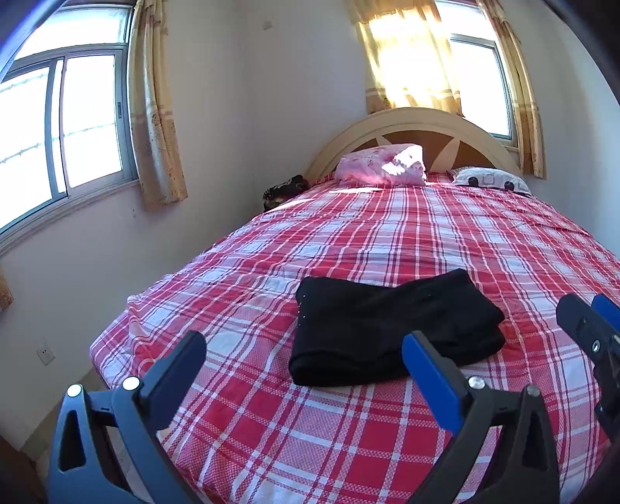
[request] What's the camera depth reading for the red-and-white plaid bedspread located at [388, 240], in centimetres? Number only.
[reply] 54.1
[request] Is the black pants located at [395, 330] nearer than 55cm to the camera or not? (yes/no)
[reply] yes
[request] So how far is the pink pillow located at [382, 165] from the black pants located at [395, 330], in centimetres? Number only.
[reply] 121.0
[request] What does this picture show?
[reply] It shows a bedroom with a folded piece of black fabric on a plaid-covered bed, and gripper parts in the foreground.
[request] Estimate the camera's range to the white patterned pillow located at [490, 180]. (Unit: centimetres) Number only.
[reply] 106.5
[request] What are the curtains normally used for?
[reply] Blocking light and giving privacy
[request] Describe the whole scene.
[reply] A bed with a red-and-white plaid cover and a rounded wooden headboard stands in a room with pale walls, with pillows at its head and a folded black cloth item lying on it. Bright windows with yellowish patterned curtains are on the left and behind the bed. Dark gripper parts with some blue on them reach in from the bottom and right edges.
